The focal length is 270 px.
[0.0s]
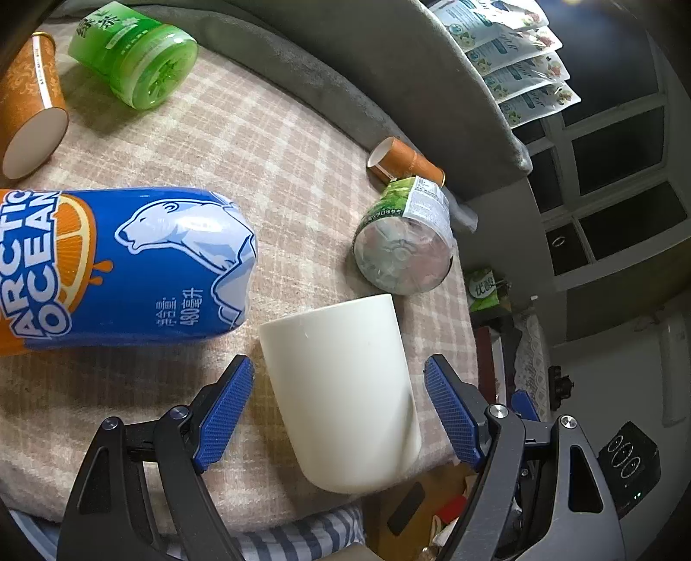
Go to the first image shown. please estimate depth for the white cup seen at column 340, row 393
Approximately 10.0 cm.

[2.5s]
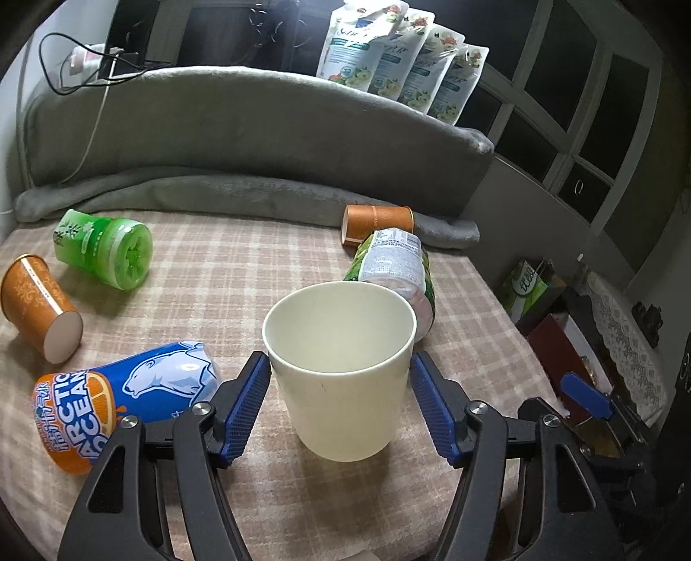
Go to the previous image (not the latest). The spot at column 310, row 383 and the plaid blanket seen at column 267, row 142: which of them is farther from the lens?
The plaid blanket seen at column 267, row 142 is more distant.

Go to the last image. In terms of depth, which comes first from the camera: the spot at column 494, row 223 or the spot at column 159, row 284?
Closer: the spot at column 159, row 284

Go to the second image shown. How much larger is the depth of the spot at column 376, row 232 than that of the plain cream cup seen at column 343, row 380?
Around 16.7 cm, I think.

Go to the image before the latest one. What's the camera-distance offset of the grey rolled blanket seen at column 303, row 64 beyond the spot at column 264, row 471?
Just about 9.6 cm.

